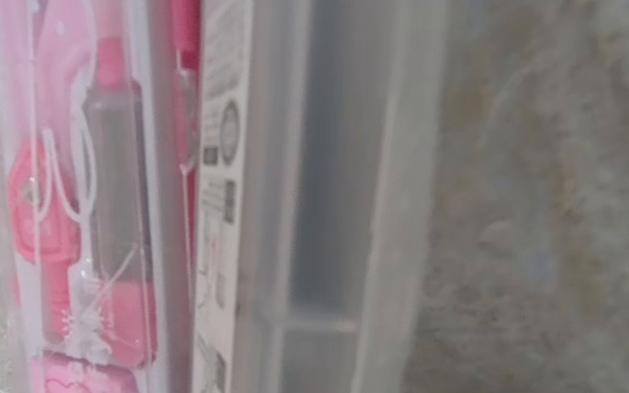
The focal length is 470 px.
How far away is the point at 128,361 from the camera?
0.300 ft

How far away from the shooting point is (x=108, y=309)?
0.302 ft

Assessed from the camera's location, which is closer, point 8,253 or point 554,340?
point 554,340

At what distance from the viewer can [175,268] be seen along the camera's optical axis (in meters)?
0.089

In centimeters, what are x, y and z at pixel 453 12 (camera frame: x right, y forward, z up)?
(2.0, 8.0, 2.4)

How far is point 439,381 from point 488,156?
35 millimetres

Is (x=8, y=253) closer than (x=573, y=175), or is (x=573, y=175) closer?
(x=573, y=175)

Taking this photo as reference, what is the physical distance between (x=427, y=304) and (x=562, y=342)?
0.020 meters

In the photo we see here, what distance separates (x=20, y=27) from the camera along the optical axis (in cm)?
9.8

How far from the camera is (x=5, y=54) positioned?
0.328 feet

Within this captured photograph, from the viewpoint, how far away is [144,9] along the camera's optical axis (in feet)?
0.281

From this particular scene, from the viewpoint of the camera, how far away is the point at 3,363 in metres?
0.129

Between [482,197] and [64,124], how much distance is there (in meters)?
0.079

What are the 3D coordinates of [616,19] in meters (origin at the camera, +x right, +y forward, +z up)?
(0.038, 0.073, 0.020)

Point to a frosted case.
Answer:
[306,214]

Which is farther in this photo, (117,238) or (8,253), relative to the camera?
(8,253)

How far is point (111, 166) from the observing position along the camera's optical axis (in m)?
0.090

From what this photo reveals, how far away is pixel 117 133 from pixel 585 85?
0.075 metres
